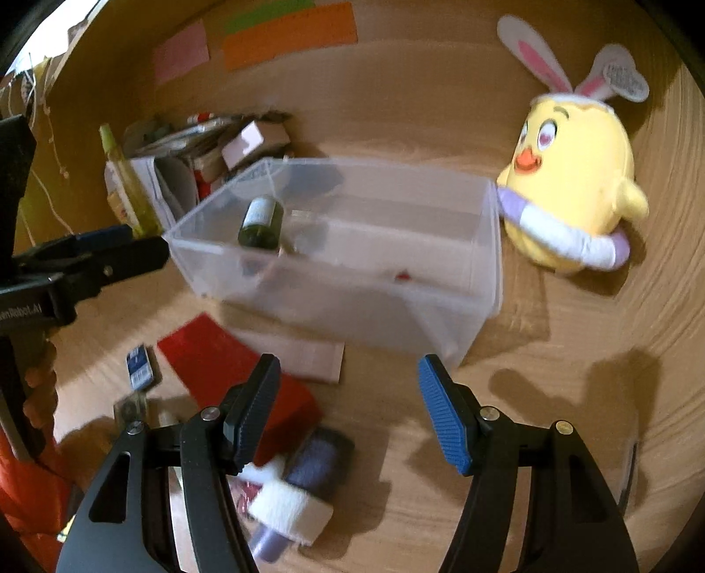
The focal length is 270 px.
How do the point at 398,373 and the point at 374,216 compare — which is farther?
the point at 374,216

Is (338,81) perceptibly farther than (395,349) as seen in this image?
Yes

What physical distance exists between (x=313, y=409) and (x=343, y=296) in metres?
0.072

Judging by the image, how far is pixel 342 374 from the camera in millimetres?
183

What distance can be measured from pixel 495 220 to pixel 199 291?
0.273m

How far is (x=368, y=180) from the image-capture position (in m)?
0.262

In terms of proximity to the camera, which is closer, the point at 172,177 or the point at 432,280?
the point at 432,280

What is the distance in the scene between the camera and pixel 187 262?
0.692ft

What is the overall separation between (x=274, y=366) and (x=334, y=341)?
9.6 centimetres

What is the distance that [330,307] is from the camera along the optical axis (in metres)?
0.174

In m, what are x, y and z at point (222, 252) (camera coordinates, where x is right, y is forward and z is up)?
(-0.086, 0.174, 0.028)

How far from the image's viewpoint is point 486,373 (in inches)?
6.62

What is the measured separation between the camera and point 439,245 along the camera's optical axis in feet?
0.870

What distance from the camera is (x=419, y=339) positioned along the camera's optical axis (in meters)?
0.164

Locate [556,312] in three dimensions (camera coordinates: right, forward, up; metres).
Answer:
(0.188, 0.191, -0.018)

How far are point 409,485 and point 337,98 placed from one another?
0.406 metres

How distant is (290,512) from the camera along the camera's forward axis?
0.303 feet

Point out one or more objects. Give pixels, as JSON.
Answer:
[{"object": "orange-red sleeve", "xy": [26, 489]}]
